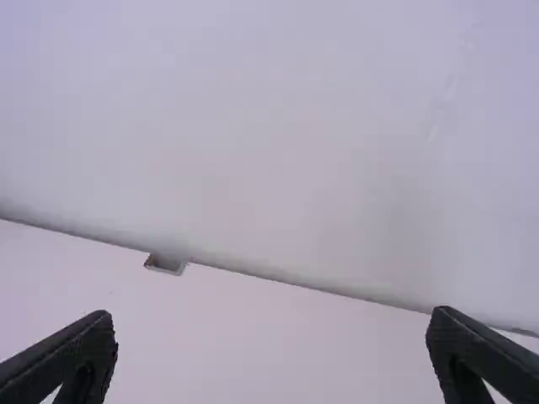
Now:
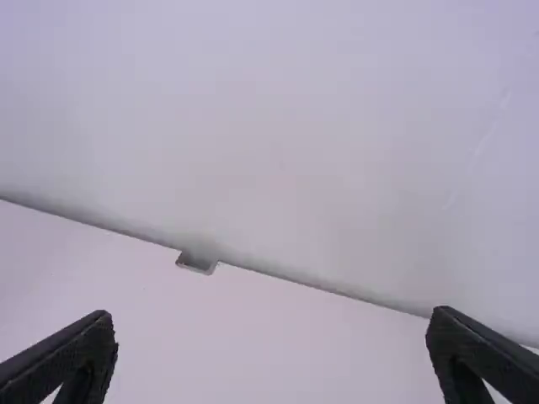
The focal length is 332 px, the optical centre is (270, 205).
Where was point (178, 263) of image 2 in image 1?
[146, 265]
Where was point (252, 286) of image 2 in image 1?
[224, 285]
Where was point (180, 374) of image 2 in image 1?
[149, 379]
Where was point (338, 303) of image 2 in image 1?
[312, 298]
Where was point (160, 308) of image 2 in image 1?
[128, 313]
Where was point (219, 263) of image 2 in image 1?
[189, 264]
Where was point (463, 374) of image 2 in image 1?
on the gripper
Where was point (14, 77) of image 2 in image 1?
out of view
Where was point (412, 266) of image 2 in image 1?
[383, 257]
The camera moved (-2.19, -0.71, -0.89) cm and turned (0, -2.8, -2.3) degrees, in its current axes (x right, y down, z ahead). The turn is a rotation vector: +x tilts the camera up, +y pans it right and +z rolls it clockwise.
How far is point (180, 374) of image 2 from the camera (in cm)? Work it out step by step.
In image 1: (149, 379)
Lens distortion: small
Corrected for the turn = (149, 379) rotated by (0, 2.8, 2.3) degrees = (160, 371)
Parallax in x = 160 - 180 = -20 px
Pixels from centre = 160 - 270 = -110 px
Depth = (focal length * move right - pixels from centre * move ahead) / parallax = (332 * (-2.19) - (-110) * (-0.89)) / (-20) = (-727.08 - 97.9) / (-20) = -824.98 / (-20) = 41.2 cm
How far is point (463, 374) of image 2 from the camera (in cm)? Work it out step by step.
In image 1: it moves with the camera, so can't triangulate
Depth by eye: about 8.1 cm
